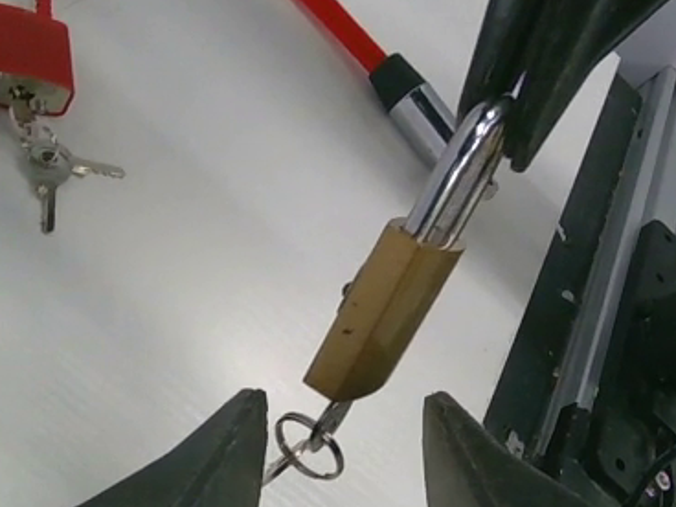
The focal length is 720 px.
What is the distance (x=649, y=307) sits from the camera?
0.38 m

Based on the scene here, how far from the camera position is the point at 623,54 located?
61.1cm

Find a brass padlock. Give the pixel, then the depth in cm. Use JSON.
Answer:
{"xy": [383, 307], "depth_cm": 11.9}

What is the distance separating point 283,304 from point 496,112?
16.8 cm

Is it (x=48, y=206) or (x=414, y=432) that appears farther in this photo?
(x=414, y=432)

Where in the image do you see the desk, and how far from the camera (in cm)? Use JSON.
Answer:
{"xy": [43, 379], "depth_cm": 21.7}

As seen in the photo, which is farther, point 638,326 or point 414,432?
point 638,326

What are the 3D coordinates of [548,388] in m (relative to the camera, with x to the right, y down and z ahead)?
(0.109, 0.070, 0.362)

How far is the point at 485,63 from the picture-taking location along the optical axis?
0.12m

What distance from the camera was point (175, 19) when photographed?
12.60 inches

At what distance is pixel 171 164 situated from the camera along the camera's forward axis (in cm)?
28.2

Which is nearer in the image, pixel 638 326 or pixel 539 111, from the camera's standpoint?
pixel 539 111

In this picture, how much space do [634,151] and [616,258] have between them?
13.8 centimetres

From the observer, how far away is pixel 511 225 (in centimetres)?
38.1

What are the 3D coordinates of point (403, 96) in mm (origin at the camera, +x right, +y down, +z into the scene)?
(32, -75, 353)

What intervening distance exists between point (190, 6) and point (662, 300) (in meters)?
0.28

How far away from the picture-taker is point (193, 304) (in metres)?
0.26

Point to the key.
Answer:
(304, 450)

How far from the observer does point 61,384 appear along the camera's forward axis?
0.719 ft

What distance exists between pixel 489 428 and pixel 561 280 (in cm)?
12.1
